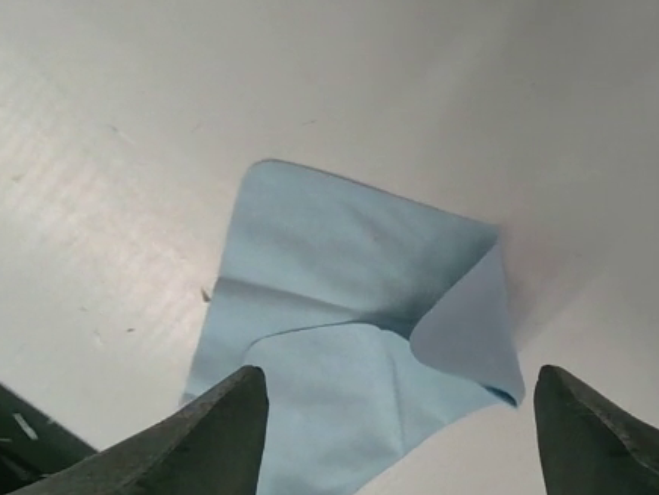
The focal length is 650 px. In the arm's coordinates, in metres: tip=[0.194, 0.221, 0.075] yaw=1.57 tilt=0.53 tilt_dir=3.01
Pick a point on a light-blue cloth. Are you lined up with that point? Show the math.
Light-blue cloth: at (360, 303)
Going straight down, the gripper lands at: (385, 283)
Offset right in the image ≈ -0.008 m
Offset up in the image ≈ -0.006 m
Image right, in the arm's axes = (cos(yaw), sin(yaw)) = (cos(1.57), sin(1.57)) = (0.001, 1.000)
Image up, in the arm's axes = (-sin(yaw), cos(yaw)) = (-1.000, 0.001)
Move = offset right × image right + offset up × image up = -0.008 × (0.001, 1.000) + (-0.006) × (-1.000, 0.001) = (0.006, -0.008) m
New position = tip + move = (0.194, 0.221) + (0.006, -0.008) = (0.200, 0.213) m
Distance to move = √(0.006² + (-0.008)²) = 0.010 m
Lined up (within 0.02 m)? 0.010 < 0.02, so yes
